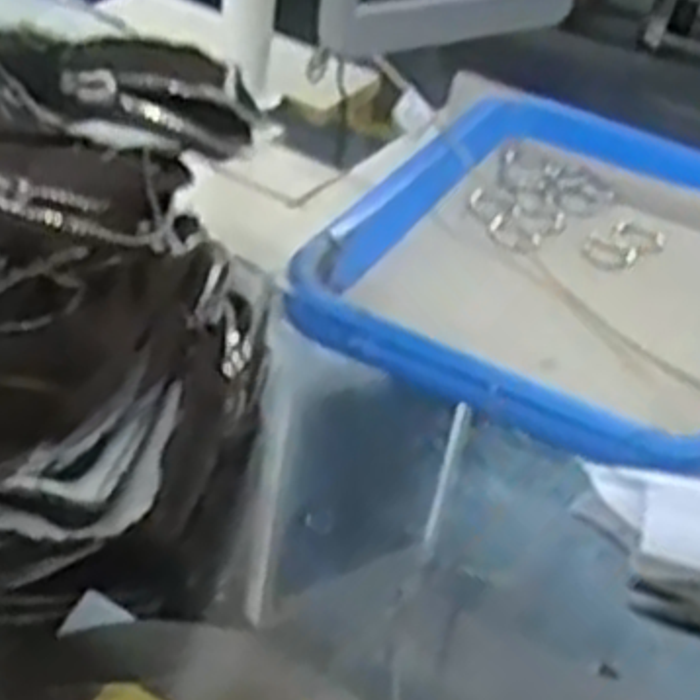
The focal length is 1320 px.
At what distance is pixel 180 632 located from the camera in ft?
1.455

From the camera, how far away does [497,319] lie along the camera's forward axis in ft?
2.217

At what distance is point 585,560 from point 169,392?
0.169m

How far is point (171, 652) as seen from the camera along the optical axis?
433mm

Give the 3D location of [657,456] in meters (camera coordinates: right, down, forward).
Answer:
(0.129, 0.045, 0.549)

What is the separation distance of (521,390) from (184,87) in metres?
0.215

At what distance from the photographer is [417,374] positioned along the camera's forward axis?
0.587m

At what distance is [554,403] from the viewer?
0.563 meters

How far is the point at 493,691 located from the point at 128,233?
20.7 cm

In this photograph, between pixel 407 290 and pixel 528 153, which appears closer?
pixel 407 290

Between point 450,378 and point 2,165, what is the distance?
0.251 meters

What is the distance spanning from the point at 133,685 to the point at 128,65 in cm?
19.5

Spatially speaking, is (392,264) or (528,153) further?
(528,153)

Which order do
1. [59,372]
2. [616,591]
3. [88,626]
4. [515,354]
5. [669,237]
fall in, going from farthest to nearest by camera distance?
[669,237] > [515,354] > [616,591] > [88,626] > [59,372]

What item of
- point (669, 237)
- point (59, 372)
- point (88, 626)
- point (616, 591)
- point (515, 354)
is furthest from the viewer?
point (669, 237)

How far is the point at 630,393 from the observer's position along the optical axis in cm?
64.7

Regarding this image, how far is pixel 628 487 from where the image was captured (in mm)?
523

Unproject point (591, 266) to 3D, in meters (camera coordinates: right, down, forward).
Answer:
(0.129, -0.044, 0.708)

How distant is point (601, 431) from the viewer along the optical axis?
0.556 m

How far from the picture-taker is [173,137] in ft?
1.378

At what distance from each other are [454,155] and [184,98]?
1.070 feet

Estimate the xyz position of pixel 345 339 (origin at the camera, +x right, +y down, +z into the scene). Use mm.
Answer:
(-2, -5, 600)

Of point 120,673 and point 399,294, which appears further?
point 399,294
